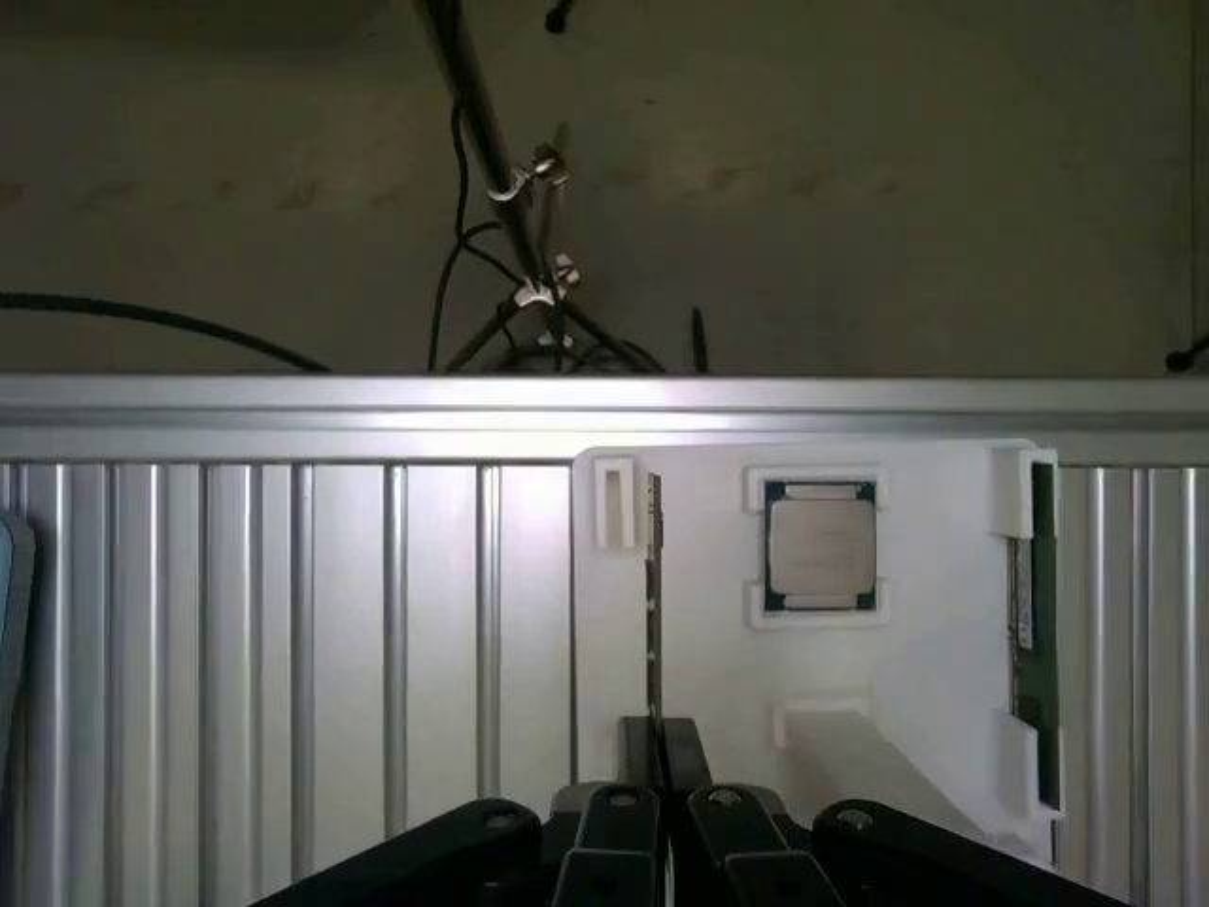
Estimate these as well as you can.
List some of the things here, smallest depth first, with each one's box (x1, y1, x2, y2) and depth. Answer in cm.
1. white plastic tray: [572, 438, 1058, 862]; 30.8 cm
2. black tripod stand: [417, 0, 652, 372]; 48.5 cm

